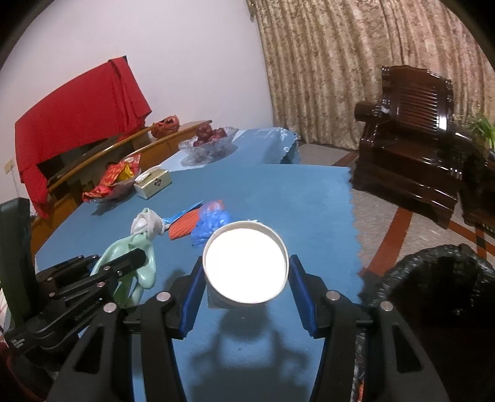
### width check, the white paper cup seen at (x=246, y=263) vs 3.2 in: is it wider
nope

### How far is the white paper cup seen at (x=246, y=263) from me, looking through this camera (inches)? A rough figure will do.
About 4 in from the camera.

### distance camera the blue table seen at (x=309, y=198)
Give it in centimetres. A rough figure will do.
I'd say 40 cm.

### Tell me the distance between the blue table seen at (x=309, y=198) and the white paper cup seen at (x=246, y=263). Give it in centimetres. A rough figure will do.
That's roughly 33 cm.

